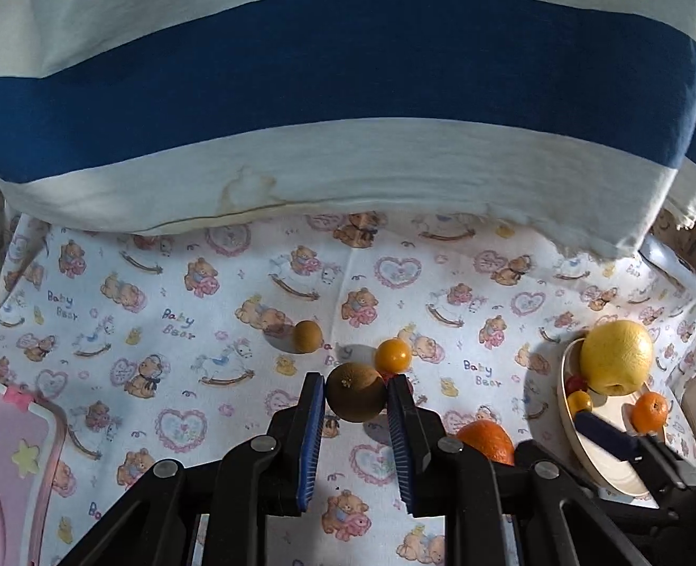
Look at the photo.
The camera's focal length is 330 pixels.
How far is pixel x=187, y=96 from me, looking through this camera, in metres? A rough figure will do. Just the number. 0.12
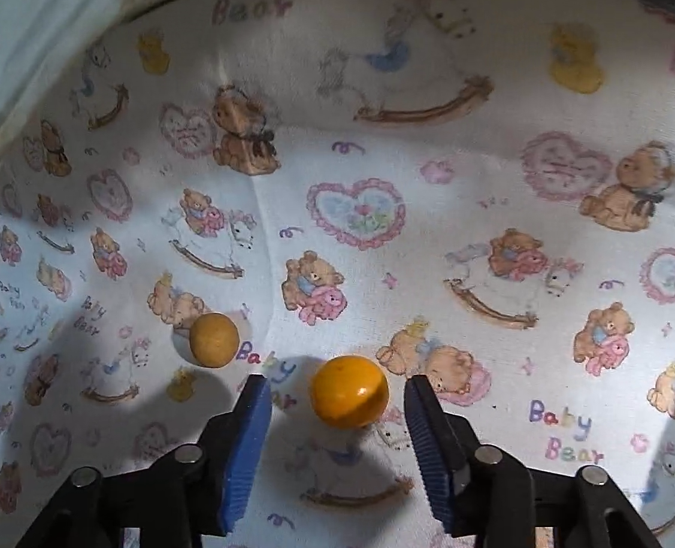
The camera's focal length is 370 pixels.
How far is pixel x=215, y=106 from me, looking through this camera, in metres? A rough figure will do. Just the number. 0.11
